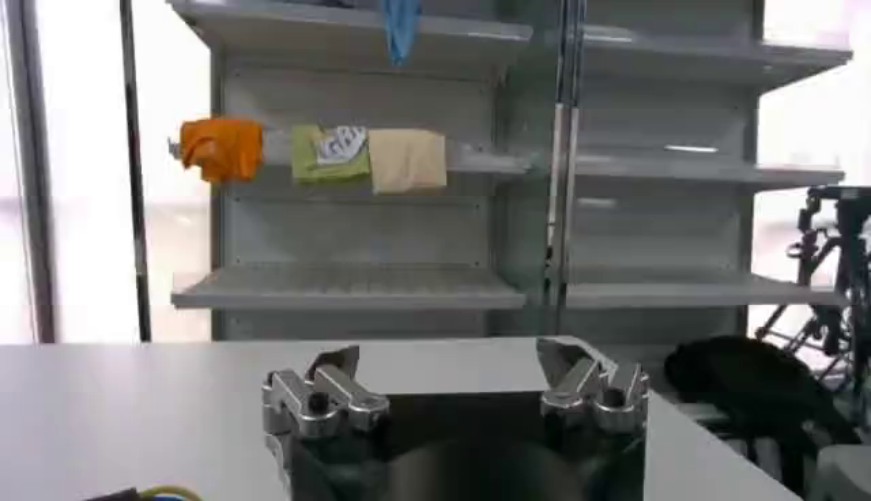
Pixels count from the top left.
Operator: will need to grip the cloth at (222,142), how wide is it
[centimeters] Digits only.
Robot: 18.4
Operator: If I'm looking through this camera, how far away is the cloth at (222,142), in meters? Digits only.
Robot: 1.061
